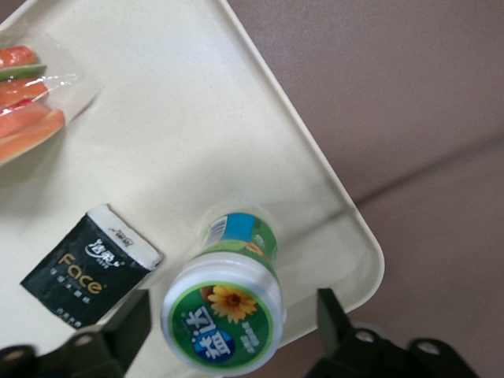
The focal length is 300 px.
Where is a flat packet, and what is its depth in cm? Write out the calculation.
Location: (91, 264)
Endpoints: (52, 312), (132, 228)
Size in pixels = √((132 − 52)² + (312 − 228)²) = 116 px
Real size ≈ 7.5 cm
Distance = focal length × real size / size in pixels = 300 × 7.5 / 116 = 19.4 cm
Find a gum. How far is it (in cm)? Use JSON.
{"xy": [224, 311], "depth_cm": 13.1}
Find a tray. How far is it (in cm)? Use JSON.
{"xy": [198, 118], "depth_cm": 18.9}
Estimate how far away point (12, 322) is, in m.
0.234
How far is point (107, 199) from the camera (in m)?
0.206
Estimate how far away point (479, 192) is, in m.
0.191
